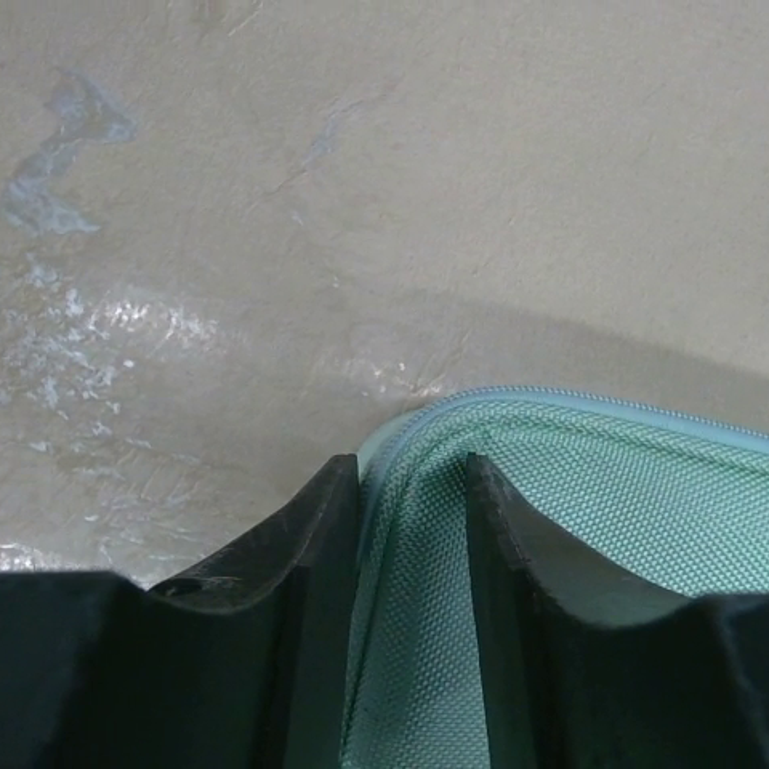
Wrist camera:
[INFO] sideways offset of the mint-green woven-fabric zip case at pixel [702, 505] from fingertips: right: 75 mm
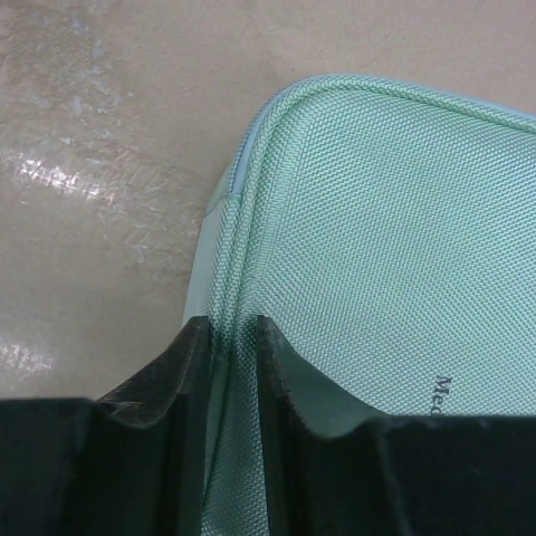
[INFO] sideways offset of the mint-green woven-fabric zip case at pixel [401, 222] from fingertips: right: 58 mm
